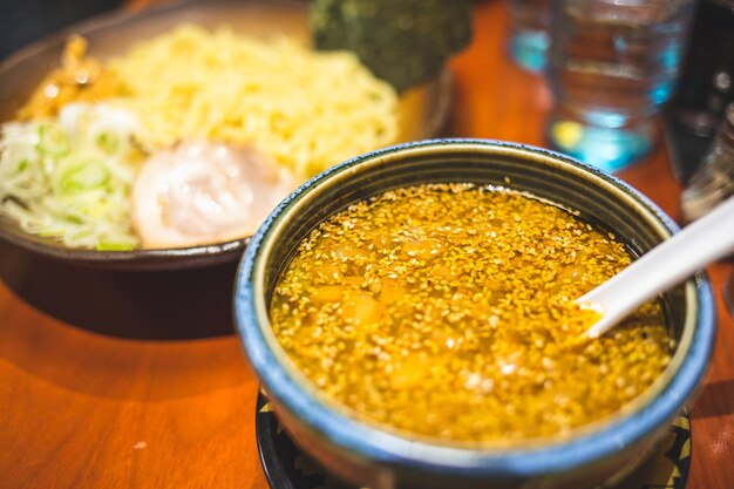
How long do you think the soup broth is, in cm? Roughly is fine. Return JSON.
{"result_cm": 12}
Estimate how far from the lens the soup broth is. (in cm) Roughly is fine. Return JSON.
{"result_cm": 29}
